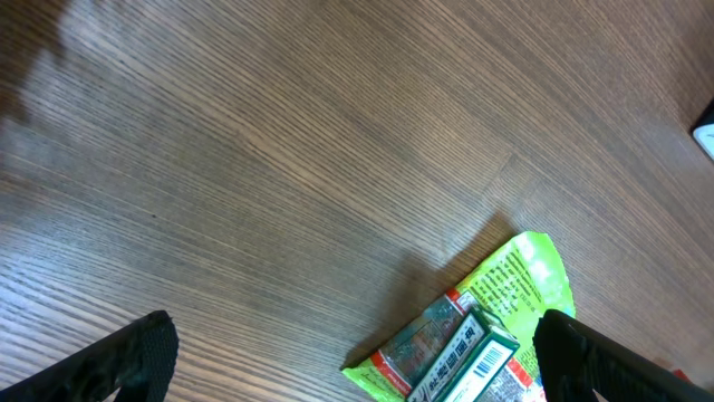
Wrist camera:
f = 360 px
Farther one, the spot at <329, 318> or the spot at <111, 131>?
It would be the spot at <329, 318>.
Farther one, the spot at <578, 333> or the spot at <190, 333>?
It would be the spot at <190, 333>.
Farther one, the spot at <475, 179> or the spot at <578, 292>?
It would be the spot at <578, 292>.
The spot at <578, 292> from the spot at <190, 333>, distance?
roughly 31.9 cm
